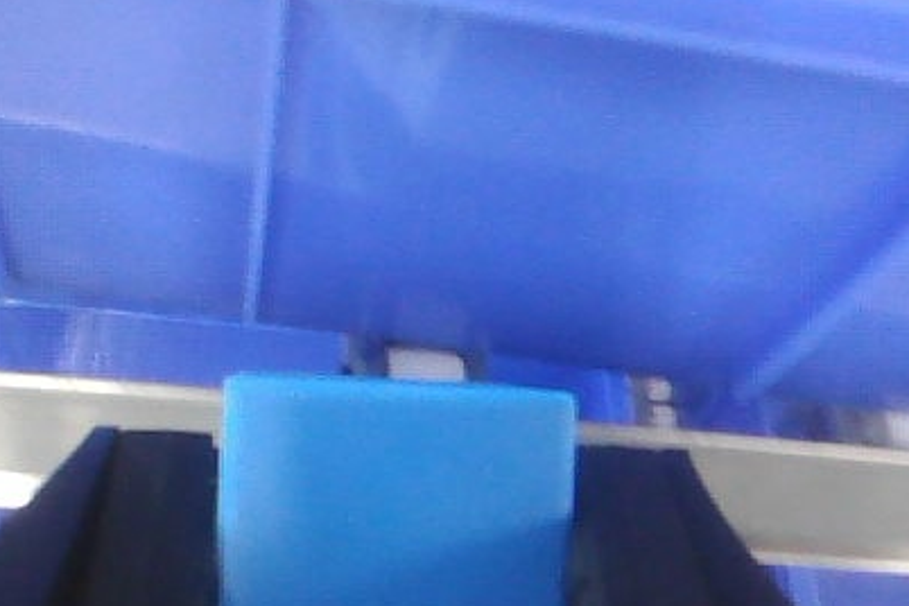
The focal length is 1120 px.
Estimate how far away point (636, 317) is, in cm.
28.8
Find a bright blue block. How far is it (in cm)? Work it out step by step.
Location: (396, 512)
Endpoints: (222, 561), (561, 571)
Size in pixels = √((561 - 222)² + (571 - 561)²) = 339 px
True size ≈ 3.1 cm
Depth = focal length · true size / size in pixels = 1120 · 3.1 / 339 = 10.2 cm
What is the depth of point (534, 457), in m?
0.103
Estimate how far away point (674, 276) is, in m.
0.268
